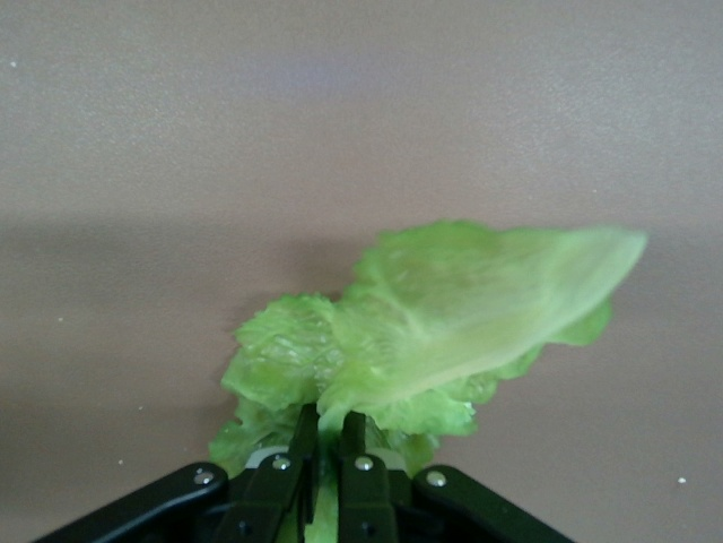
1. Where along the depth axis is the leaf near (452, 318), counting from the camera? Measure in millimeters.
I'd say 141 mm.
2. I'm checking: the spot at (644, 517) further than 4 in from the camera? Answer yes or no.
Yes
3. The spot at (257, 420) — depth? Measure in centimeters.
The depth is 14.7 cm.
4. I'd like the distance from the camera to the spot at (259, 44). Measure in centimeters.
It's roughly 13.4 cm from the lens.
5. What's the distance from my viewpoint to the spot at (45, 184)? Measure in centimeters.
Estimated at 14.1 cm.
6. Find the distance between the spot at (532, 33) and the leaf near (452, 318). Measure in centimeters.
Approximately 9.3 cm.
